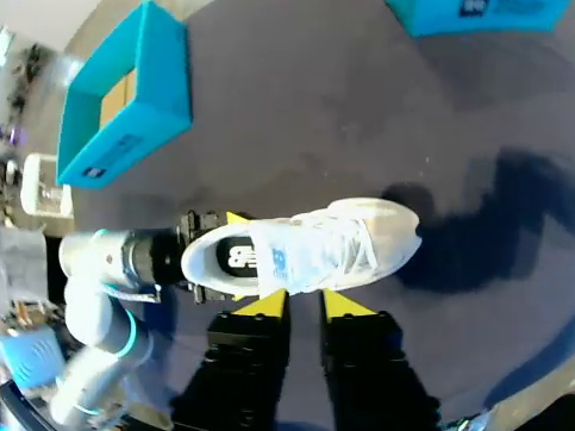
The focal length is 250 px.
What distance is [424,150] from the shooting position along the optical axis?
0.949ft

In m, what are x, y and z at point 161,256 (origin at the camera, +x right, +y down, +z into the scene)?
(-0.158, 0.053, 0.284)

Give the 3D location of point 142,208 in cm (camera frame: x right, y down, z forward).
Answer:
(-30.5, -0.9, 46.2)

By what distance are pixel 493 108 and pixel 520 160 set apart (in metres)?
0.086

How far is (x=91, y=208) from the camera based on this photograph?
0.554 metres

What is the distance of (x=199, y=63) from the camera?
415mm

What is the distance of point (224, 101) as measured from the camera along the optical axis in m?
0.391

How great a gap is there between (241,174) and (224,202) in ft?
0.174

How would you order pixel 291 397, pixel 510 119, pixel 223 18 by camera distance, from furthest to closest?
1. pixel 223 18
2. pixel 291 397
3. pixel 510 119

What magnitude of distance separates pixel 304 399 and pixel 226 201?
361 mm

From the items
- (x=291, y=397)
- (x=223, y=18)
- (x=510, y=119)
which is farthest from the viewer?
(x=223, y=18)

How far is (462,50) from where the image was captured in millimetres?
254

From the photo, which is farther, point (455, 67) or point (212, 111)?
point (212, 111)

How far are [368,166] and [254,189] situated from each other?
0.555 feet

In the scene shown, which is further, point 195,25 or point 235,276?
point 195,25

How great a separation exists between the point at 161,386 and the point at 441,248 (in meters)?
0.683

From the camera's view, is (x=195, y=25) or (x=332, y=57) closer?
(x=332, y=57)

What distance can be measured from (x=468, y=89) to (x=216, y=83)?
0.423 m

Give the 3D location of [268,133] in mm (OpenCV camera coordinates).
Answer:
(-30, -122, 364)

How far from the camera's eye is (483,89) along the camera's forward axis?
24.9cm

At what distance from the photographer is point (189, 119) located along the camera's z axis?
408 millimetres

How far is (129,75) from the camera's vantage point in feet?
1.627

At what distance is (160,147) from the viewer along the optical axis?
0.444m
